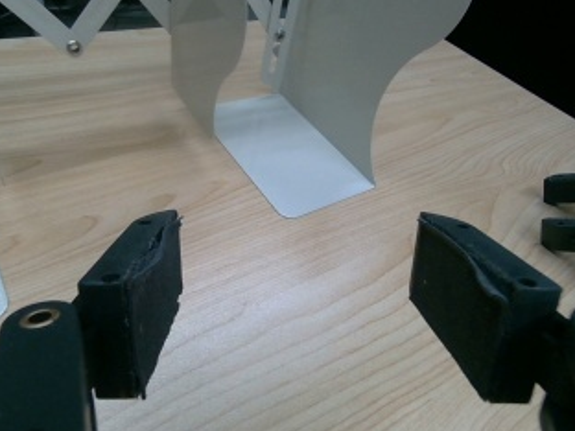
How much distance separates the camera from the point at (x=435, y=371)? Roughly is fine. Answer: 216 millimetres
Depth reading at the point at (x=176, y=104)? Roughly is fine. Answer: 326 millimetres
Is the camera more than 100 millimetres away from the point at (x=334, y=273)? Answer: yes
Okay, how far behind the point at (x=524, y=345) does the point at (x=450, y=196) sit? Roughly is fine. Answer: 254 millimetres
